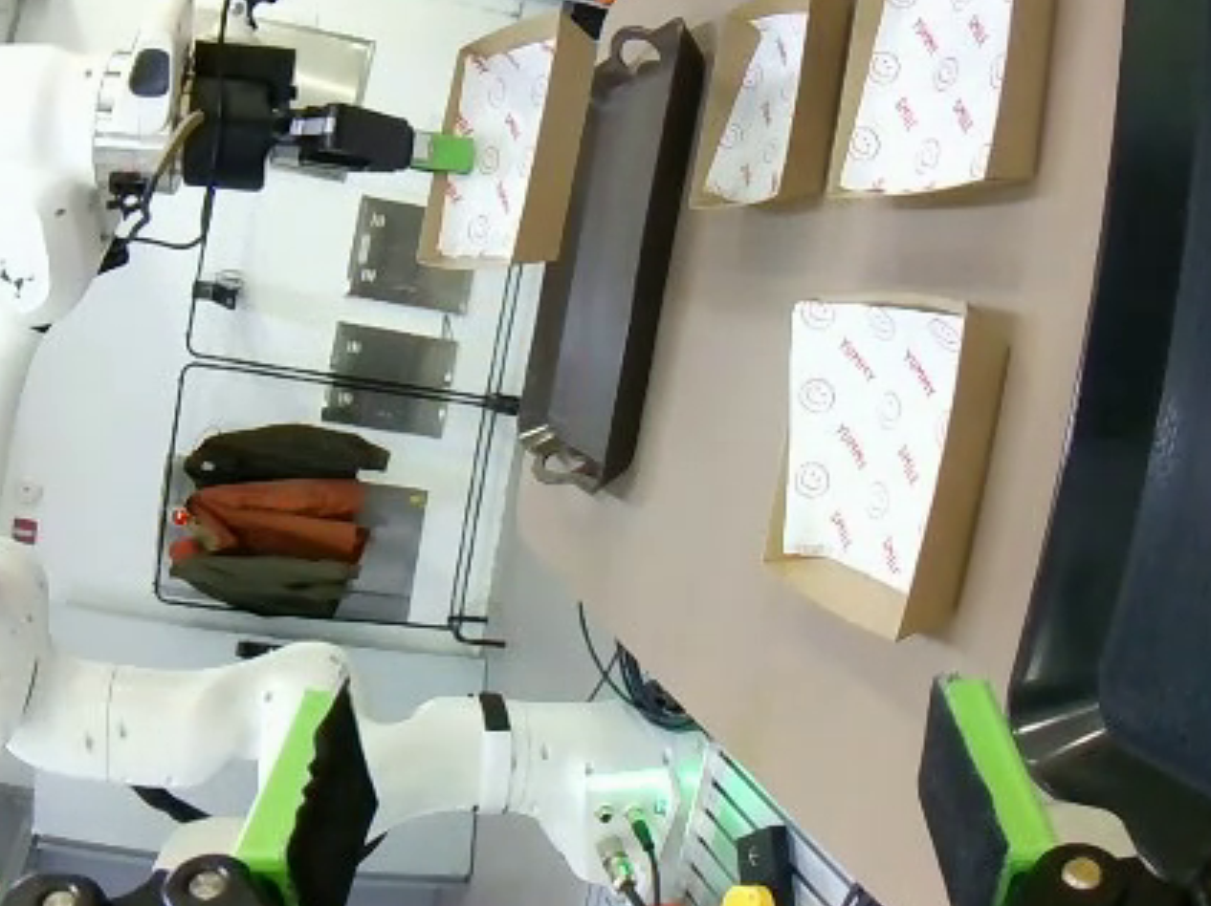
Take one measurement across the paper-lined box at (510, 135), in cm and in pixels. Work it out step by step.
True size ≈ 15.0 cm
Endpoints: (485, 264), (535, 17)
Size in the image = √((535 - 485)² + (264 - 17)²) = 252 px
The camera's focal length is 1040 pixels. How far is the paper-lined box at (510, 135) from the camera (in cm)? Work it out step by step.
Distance from the camera = focal length × true size / size in the image = 1040 × 15.0 / 252 = 61.9 cm
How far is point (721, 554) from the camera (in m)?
0.647
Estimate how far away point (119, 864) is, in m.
4.160
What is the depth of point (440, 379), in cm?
431.6
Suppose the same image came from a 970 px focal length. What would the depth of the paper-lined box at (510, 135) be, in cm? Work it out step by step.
Distance from the camera = focal length × true size / size in the image = 970 × 15.0 / 252 = 57.7 cm
